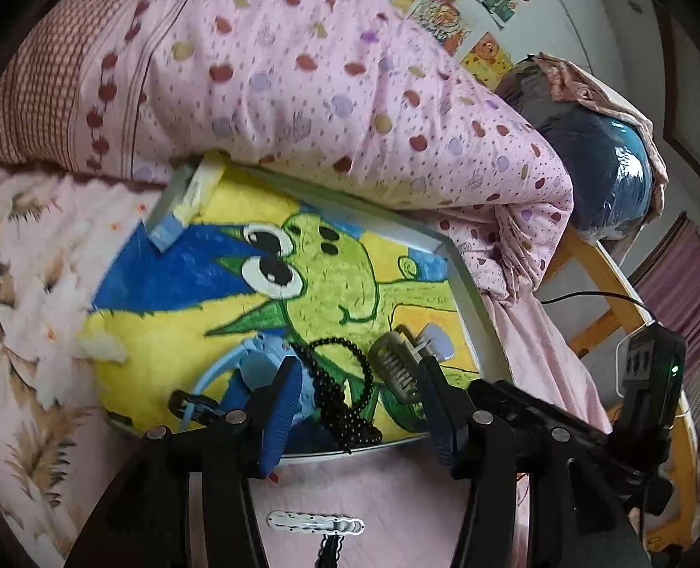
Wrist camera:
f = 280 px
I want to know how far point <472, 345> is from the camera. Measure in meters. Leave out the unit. 0.31
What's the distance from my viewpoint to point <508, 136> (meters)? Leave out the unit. 0.25
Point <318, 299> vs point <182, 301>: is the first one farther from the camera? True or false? true
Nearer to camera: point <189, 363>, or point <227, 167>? point <189, 363>
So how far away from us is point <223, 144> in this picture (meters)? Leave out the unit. 0.19
